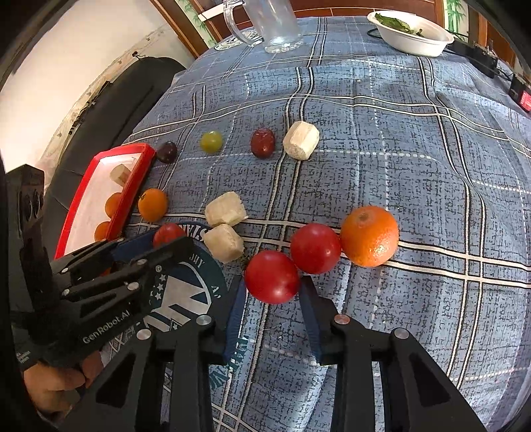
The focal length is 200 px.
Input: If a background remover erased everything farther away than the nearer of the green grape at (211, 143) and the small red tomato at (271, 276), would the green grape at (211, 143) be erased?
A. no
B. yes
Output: B
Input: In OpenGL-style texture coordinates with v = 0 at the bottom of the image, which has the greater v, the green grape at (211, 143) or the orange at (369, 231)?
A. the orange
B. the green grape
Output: B
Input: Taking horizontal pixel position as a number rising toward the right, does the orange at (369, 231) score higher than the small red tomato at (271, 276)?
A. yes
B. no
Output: A
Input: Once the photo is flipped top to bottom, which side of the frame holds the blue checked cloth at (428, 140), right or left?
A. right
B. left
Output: A
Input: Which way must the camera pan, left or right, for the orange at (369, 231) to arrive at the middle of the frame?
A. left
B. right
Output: B
